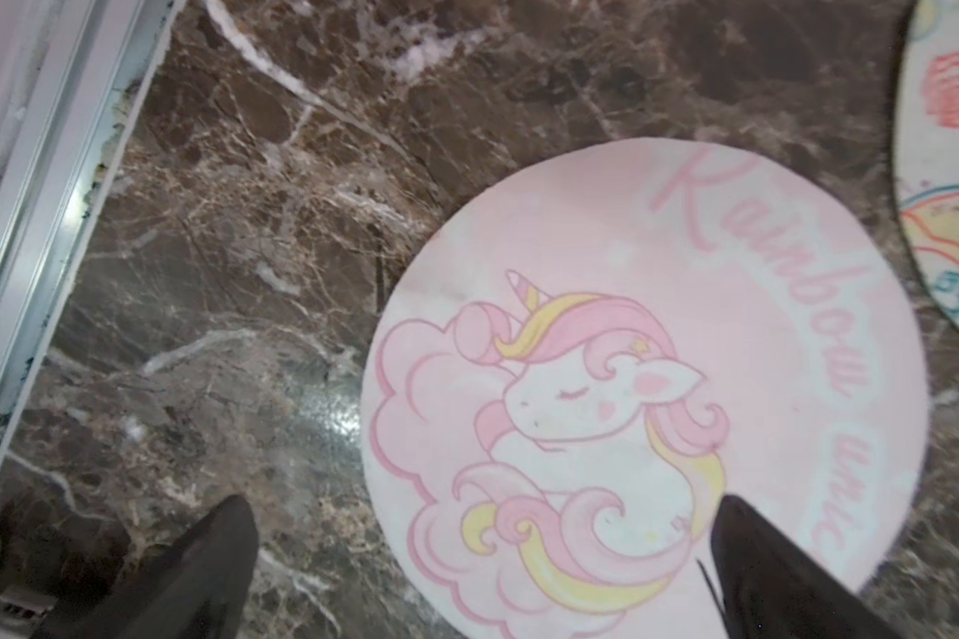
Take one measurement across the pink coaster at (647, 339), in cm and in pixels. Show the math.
Physical size ≈ 17.8 cm
Edges: (361, 406), (926, 406)
Size in the image = 926 - 361 = 565 px
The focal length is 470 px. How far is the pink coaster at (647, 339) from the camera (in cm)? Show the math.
Depth = focal length * physical size / size in the image = 470 * 17.8 / 565 = 14.8 cm
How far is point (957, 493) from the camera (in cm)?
15.4
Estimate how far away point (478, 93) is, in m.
0.135
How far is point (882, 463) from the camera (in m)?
0.151
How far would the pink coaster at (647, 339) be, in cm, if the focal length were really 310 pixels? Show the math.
Depth = focal length * physical size / size in the image = 310 * 17.8 / 565 = 9.8 cm
